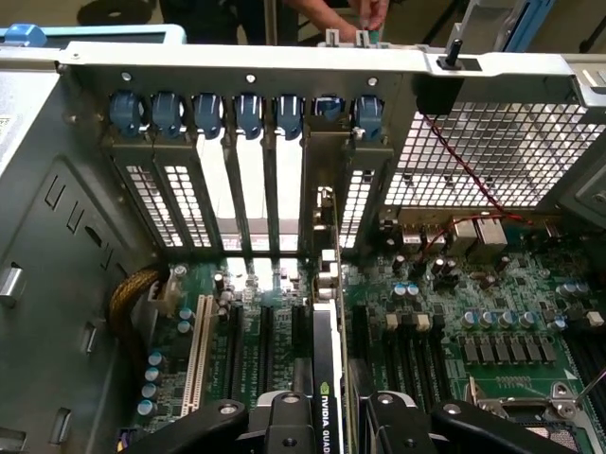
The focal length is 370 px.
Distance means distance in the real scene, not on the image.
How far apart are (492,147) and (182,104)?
17.3 cm

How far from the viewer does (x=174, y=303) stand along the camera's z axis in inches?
9.79

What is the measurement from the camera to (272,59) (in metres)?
0.16

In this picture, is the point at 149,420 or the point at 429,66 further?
the point at 149,420

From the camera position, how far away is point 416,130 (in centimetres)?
20.1

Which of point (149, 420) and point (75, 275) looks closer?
point (75, 275)

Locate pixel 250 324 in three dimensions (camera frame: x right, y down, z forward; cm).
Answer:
(-3.5, 6.2, 24.9)

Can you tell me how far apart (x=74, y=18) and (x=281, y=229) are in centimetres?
251.6

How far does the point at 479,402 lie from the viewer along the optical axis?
222 millimetres

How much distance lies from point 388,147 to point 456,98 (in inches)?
1.52

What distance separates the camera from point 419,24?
201.0 cm

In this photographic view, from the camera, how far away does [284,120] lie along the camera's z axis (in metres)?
0.18

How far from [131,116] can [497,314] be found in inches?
10.22

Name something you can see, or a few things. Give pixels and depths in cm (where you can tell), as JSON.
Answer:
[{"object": "blue retention clips", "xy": [368, 118], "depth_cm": 18.3}, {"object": "motherboard", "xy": [472, 322], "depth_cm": 25.0}, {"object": "gpu", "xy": [326, 379]}]

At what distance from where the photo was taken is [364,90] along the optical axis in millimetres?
177

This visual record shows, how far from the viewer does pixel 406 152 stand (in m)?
0.22

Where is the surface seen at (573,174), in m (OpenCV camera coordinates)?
(0.174, -0.037, 0.236)

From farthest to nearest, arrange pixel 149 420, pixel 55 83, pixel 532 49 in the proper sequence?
pixel 532 49
pixel 149 420
pixel 55 83
